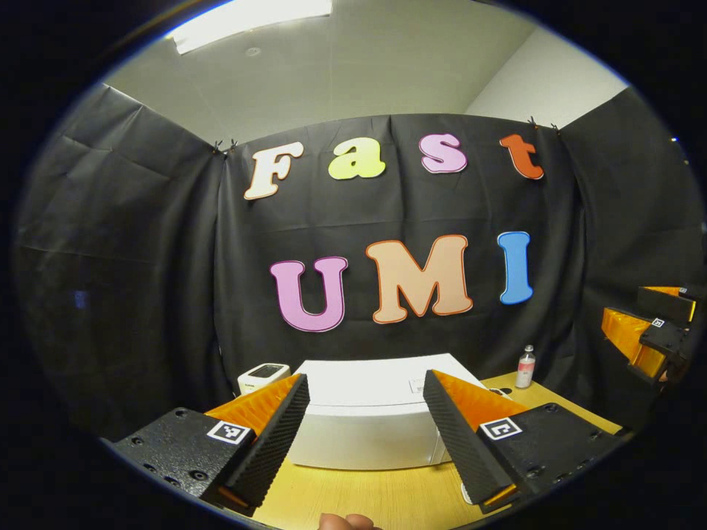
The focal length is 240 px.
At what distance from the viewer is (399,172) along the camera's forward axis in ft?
2.641

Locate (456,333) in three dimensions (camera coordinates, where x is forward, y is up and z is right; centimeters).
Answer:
(70.9, -26.3, 34.6)

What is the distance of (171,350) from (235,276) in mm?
431

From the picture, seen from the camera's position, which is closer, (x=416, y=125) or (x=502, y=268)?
(x=502, y=268)

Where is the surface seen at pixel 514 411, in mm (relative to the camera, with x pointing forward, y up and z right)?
(70, -79, 76)

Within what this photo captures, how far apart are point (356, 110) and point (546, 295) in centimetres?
163.0

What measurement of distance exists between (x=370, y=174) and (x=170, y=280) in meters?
0.873

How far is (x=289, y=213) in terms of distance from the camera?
2.810 feet

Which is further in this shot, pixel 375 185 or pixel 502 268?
pixel 375 185

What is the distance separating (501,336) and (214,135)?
195.3cm

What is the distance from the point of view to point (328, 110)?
125.0 centimetres

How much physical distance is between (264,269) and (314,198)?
0.357 meters

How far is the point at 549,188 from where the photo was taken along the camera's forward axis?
0.689 m

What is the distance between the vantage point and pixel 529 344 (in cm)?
65.2

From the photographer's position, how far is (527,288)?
2.211 feet

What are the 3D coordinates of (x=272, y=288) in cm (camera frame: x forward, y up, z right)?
(82.9, -9.6, -30.1)

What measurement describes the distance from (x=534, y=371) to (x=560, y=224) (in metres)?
0.676

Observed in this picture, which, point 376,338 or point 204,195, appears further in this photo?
point 204,195

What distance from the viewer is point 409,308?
737 millimetres

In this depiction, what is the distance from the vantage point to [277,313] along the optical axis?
0.816 metres

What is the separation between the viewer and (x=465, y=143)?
2.576 feet
